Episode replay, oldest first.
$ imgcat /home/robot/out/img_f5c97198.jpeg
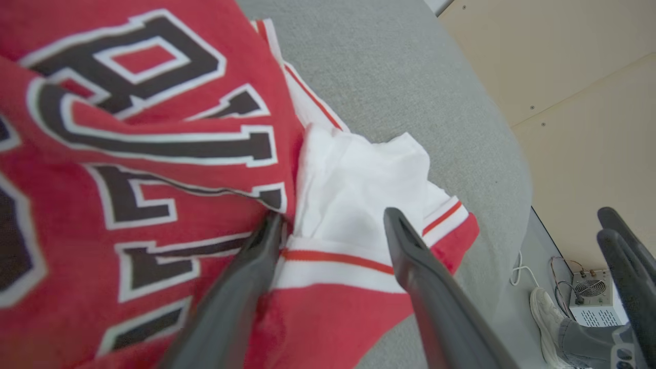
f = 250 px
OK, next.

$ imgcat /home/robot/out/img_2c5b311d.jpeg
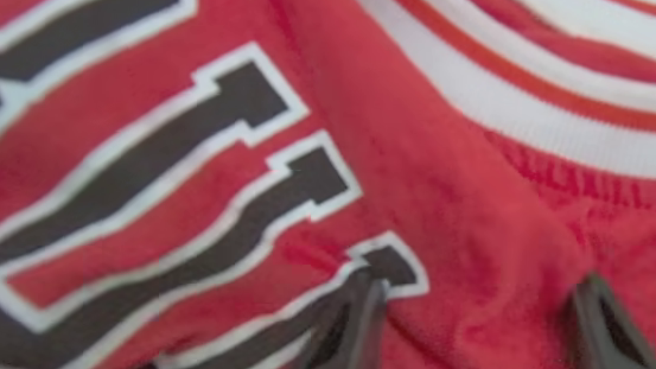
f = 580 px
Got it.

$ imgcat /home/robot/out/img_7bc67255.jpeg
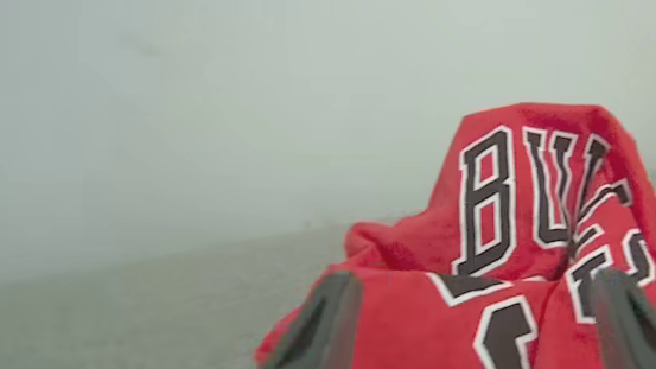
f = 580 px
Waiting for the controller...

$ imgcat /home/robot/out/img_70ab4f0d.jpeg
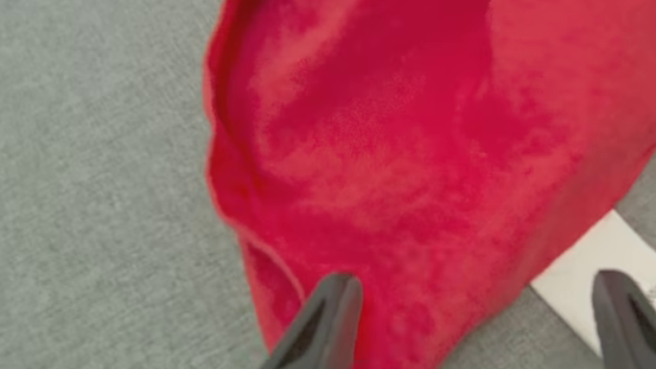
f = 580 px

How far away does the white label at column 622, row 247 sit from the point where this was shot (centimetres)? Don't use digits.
Twelve centimetres.
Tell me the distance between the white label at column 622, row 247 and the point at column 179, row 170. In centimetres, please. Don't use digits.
Eleven centimetres.
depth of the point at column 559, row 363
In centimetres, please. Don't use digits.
Eleven centimetres.
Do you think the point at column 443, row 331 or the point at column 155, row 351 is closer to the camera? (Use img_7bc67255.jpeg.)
The point at column 443, row 331.
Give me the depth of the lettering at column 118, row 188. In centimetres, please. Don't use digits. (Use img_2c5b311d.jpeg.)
Nine centimetres.
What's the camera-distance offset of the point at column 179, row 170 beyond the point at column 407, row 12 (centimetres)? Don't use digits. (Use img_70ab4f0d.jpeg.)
Two centimetres.
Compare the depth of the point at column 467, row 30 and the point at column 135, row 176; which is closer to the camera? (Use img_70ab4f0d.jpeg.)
The point at column 467, row 30.
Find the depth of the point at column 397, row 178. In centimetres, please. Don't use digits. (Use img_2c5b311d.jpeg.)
Nine centimetres.
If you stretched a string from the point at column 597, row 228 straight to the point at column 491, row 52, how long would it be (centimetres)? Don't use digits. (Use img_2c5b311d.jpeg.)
Three centimetres.
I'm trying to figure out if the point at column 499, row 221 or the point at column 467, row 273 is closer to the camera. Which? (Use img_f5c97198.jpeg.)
The point at column 467, row 273.
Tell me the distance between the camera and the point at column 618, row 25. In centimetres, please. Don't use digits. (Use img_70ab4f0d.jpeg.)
Twelve centimetres.
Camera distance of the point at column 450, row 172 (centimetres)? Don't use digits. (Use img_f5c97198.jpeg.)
Twenty-six centimetres.
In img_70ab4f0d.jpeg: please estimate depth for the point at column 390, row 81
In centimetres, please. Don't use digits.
Fourteen centimetres.
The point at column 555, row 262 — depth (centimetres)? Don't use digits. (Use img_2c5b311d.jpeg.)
Nine centimetres.
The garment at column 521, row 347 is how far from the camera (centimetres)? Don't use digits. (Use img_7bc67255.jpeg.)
Nineteen centimetres.
